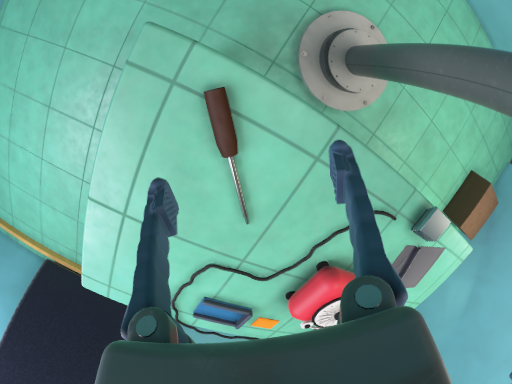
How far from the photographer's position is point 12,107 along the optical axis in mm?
868

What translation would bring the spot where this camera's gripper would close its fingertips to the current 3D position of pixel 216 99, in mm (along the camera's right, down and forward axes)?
(-58, -135, 176)

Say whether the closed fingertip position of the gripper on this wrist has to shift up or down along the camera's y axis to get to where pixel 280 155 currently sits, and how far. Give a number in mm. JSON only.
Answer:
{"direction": "up", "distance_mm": 56}

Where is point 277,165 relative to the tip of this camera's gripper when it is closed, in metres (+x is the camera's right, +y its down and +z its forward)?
(0.046, -0.039, 0.270)

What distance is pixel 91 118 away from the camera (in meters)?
1.033

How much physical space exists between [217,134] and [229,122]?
28 mm

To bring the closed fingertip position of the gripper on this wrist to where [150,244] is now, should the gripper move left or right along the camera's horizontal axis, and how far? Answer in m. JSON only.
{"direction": "left", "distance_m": 0.050}

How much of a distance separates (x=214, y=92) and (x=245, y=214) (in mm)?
247

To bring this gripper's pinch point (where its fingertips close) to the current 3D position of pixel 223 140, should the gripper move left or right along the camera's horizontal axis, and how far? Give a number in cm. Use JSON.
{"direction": "left", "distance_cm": 4.9}

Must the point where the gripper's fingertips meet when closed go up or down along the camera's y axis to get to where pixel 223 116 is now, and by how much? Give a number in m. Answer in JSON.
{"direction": "up", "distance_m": 0.110}

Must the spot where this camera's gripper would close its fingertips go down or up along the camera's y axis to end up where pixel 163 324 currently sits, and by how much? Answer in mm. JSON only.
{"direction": "down", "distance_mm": 58}

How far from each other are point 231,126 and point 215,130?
0.028 metres

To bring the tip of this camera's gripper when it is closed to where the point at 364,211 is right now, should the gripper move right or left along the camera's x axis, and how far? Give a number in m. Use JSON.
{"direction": "right", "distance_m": 0.055}

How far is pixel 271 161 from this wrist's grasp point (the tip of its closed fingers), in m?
0.271

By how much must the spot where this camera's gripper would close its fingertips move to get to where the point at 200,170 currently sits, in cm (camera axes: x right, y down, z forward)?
(-9.9, -2.8, 25.8)

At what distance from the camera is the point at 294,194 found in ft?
1.584

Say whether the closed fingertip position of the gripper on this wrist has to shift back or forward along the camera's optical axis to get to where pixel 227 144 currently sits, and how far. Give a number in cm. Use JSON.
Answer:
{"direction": "forward", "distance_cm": 21.5}

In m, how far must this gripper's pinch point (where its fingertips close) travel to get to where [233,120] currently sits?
0.248

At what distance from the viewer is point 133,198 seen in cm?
44.6

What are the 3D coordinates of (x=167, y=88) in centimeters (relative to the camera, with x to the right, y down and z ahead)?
(-14.9, -17.4, 35.3)
